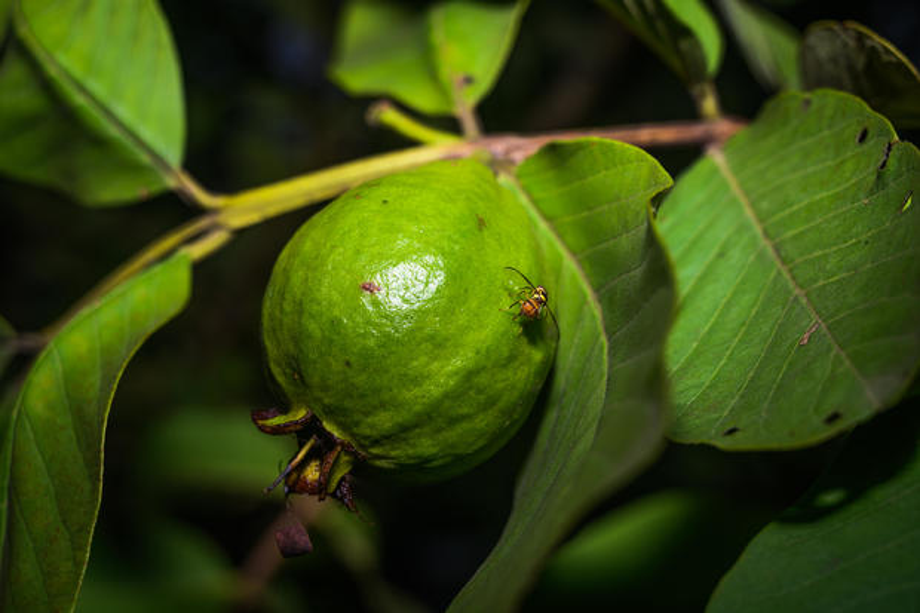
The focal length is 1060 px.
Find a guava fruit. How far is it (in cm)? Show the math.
Position in the image: (405, 327)
Opposite edges: (319, 496), (488, 169)
Apparent size = √((488 - 319)² + (496 - 169)²) = 368 px
Actual size ≈ 6.6 cm
Depth = focal length · actual size / apparent size = 1060 · 6.6 / 368 = 19.0 cm
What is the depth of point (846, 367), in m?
0.176
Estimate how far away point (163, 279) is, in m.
0.229
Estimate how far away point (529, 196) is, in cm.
21.1
